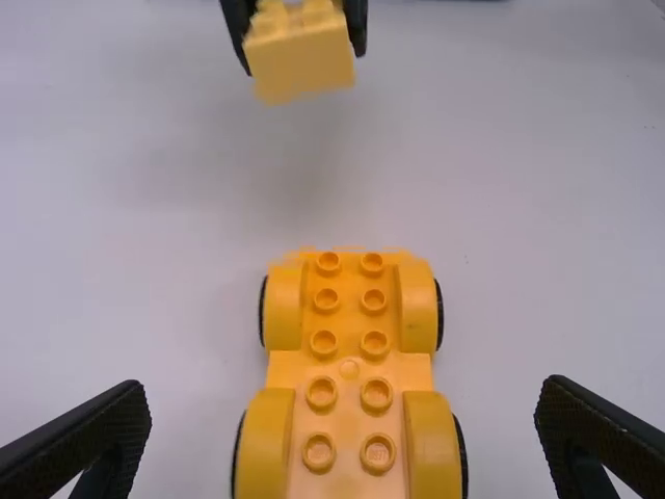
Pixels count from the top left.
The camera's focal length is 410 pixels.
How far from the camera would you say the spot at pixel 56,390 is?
~14.2 cm

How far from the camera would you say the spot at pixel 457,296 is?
~16.7 cm

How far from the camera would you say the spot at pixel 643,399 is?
~14.0 cm

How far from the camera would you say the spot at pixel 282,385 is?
~12.2 cm

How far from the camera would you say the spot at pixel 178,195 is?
~20.5 cm

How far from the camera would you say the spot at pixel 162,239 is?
~18.7 cm

